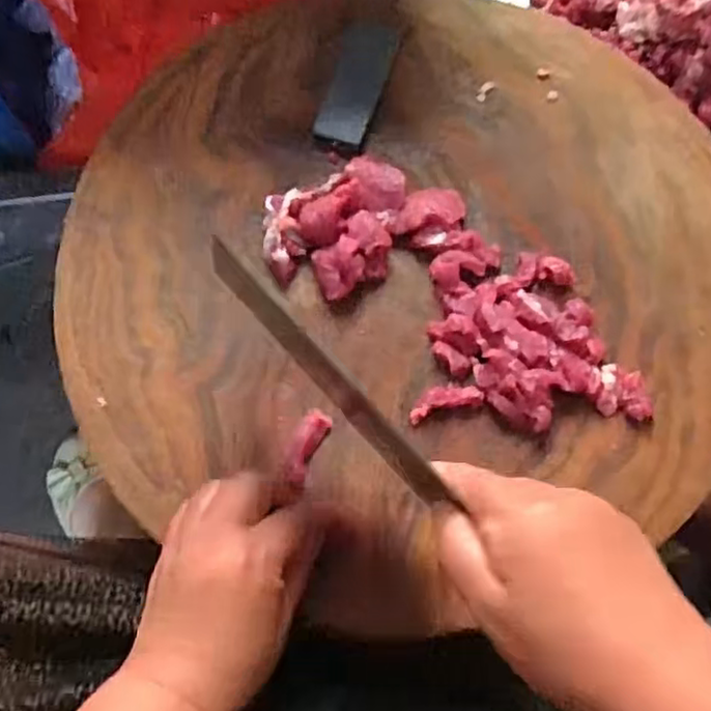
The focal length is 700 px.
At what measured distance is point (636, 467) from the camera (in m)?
0.427

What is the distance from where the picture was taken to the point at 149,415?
1.446ft

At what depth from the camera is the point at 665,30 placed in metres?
0.608

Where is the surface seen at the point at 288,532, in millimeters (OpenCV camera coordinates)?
(-35, 94, 371)

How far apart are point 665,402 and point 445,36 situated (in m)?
0.311

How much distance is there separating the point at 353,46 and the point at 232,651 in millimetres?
418

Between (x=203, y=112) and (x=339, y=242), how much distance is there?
0.156 meters

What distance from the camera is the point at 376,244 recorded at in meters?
0.455

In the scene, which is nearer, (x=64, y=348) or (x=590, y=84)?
(x=64, y=348)

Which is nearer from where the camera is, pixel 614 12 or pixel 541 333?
pixel 541 333

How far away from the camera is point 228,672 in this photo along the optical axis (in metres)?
0.327

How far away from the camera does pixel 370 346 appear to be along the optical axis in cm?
45.5

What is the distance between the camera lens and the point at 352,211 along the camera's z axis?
0.458 m

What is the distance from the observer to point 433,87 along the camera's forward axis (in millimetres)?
512

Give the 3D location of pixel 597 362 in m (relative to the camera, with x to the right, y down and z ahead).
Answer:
(0.152, 0.004, 0.438)

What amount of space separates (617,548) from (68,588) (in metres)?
0.303

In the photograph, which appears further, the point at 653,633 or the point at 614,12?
the point at 614,12

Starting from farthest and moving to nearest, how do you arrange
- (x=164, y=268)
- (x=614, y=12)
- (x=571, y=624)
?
(x=614, y=12) > (x=164, y=268) > (x=571, y=624)

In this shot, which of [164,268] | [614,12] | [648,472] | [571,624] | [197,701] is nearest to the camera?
[571,624]

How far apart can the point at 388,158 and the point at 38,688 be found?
15.18 inches

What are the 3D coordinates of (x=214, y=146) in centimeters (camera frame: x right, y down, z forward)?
(-10.2, -15.0, 50.2)

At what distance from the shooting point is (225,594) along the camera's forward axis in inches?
13.25

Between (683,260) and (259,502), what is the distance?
1.056 ft
